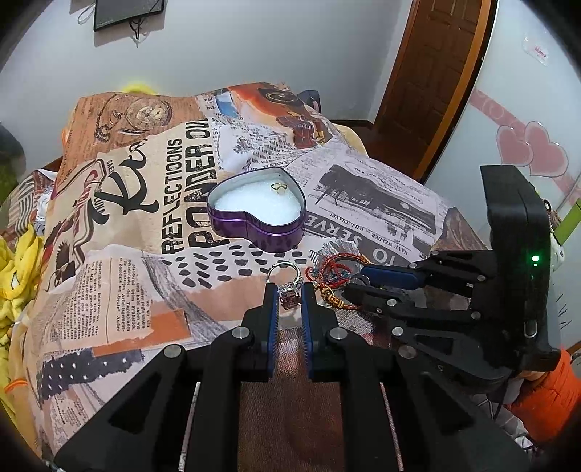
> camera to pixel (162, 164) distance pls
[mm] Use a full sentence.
The image puts pixel (162, 164) at a depth of 265 millimetres.
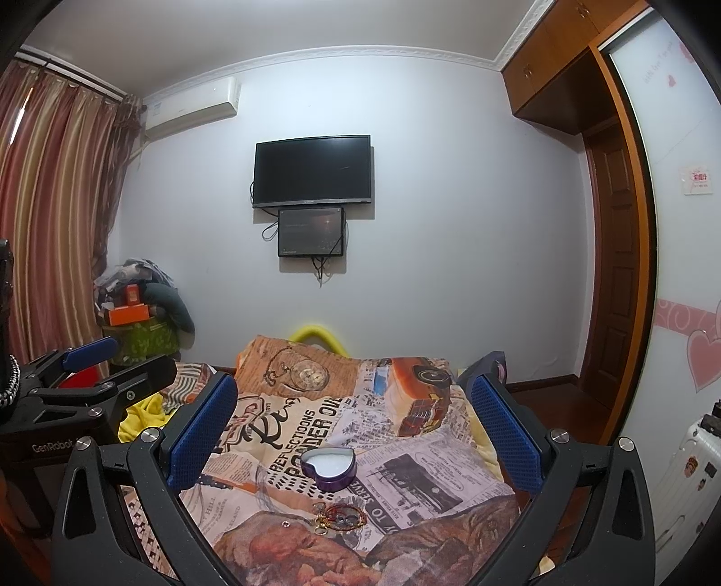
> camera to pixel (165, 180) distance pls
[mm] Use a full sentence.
The image puts pixel (165, 180) at a depth of 1647 millimetres.
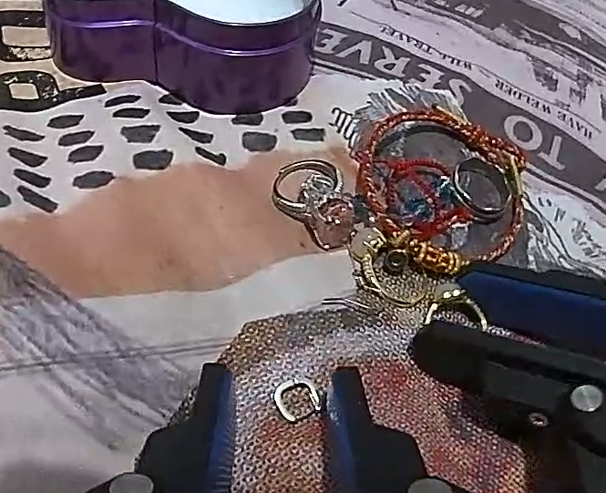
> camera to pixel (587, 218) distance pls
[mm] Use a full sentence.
The image puts pixel (587, 218) at a depth of 176 millimetres.
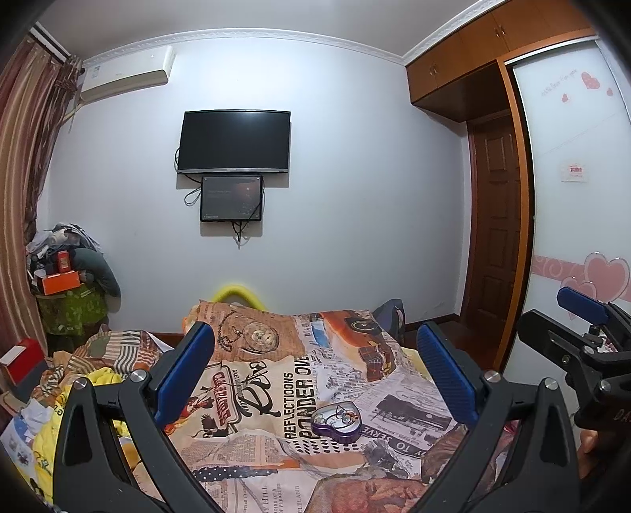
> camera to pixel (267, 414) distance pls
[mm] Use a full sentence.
The image puts pixel (267, 414) at a depth of 421 millimetres.
